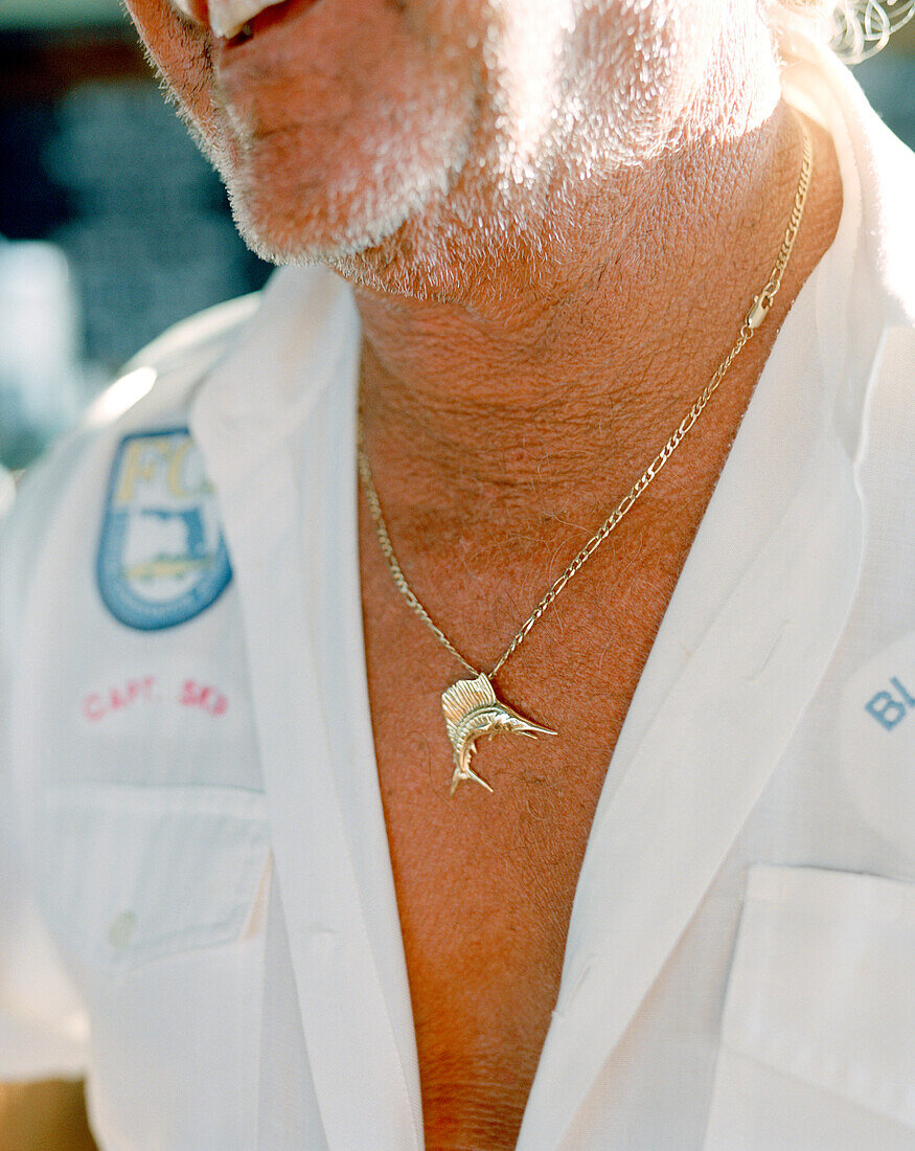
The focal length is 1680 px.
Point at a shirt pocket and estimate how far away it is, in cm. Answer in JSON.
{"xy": [150, 870], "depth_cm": 60.9}
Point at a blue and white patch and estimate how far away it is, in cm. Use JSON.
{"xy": [160, 534], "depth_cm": 65.9}
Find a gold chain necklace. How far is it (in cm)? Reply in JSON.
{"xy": [477, 691], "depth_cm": 58.7}
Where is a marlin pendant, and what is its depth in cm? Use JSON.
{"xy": [478, 723], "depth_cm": 58.0}
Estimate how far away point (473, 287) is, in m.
0.564
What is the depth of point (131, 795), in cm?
61.9
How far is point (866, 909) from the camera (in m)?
0.503
